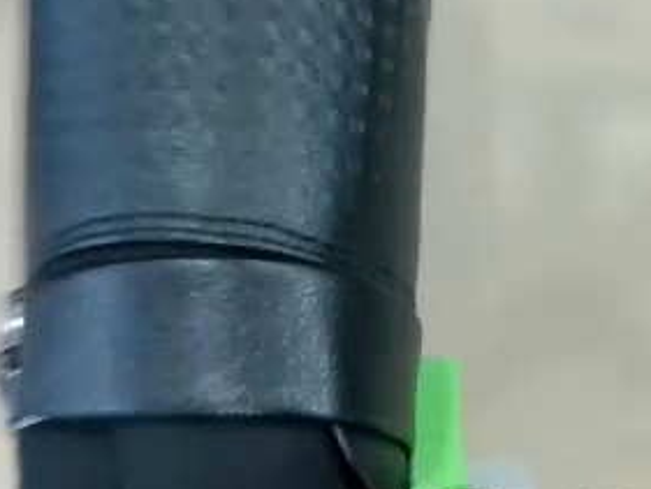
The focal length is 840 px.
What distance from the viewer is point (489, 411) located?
1.168 feet

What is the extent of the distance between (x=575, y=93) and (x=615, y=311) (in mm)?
94

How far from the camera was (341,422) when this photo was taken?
102mm

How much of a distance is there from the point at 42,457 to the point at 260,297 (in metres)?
0.035

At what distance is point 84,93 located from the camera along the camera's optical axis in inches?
4.16

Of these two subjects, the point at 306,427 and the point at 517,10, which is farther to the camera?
the point at 517,10

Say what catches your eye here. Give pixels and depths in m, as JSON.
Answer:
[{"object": "shoe", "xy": [218, 77], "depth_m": 0.103}]

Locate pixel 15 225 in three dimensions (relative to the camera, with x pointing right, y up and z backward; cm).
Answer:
(-14.9, 0.7, -38.6)

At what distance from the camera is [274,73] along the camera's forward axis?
0.105 metres

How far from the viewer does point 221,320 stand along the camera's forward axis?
0.099 m

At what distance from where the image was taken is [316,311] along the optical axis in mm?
103

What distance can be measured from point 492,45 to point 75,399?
0.905ft

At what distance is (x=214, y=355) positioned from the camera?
0.323 ft

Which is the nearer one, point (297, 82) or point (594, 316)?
point (297, 82)

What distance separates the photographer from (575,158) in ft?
1.103

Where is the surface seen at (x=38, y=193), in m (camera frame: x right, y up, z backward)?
(-0.039, 0.006, -0.109)

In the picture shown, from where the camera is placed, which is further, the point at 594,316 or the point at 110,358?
the point at 594,316

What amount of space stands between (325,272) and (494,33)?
258mm
